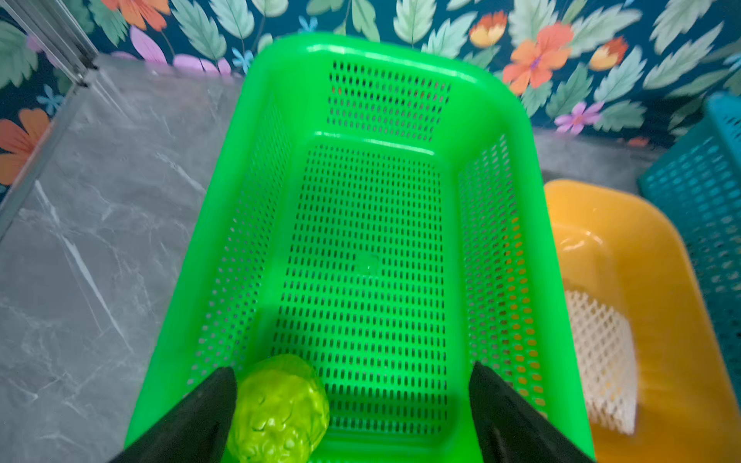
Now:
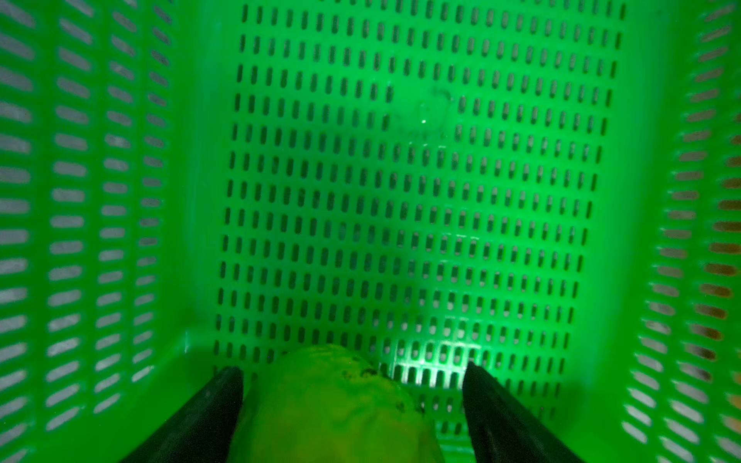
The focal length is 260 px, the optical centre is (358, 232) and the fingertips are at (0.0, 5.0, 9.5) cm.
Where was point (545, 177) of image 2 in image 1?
[421, 289]
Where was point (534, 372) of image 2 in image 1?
[431, 388]
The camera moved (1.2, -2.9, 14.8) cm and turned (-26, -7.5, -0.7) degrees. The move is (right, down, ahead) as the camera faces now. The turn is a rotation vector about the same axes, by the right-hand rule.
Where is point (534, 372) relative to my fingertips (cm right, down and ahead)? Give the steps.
Match in image 1: (431, 388)
Lens distortion: small, but non-square pixels can throw off triangulation
Depth by eye ≈ 12.5 cm
Right of the camera ≈ 8.6 cm
Down from the camera ≈ 6.3 cm
From the fingertips = (right, down, depth) − fingertips = (8.6, 6.3, 12.5) − (0.0, 5.0, 9.5) = (8.6, 1.3, 3.0) cm
Between the fingers? no
